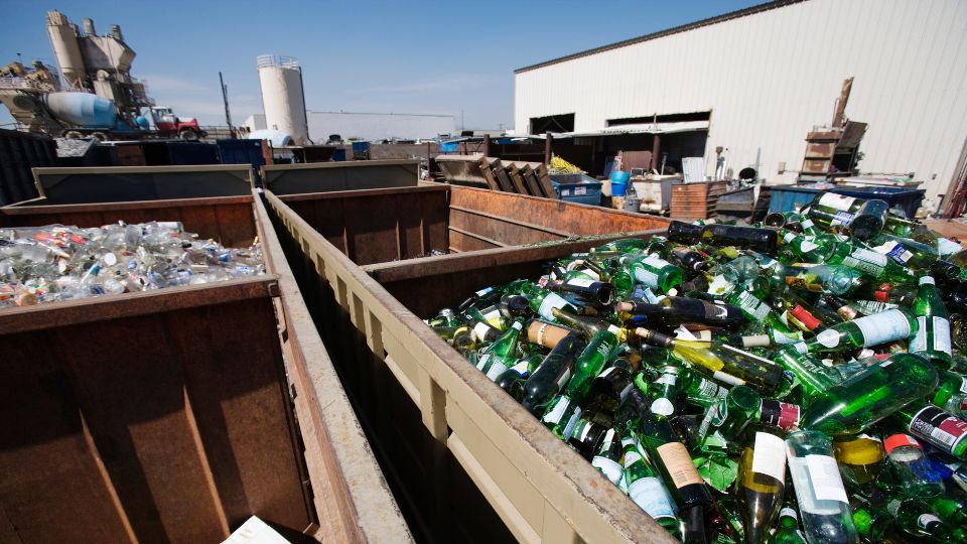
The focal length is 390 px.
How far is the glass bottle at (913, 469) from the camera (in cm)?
141.1
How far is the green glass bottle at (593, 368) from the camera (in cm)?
210.4
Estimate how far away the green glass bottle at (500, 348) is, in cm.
241.6
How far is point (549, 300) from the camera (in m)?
2.586
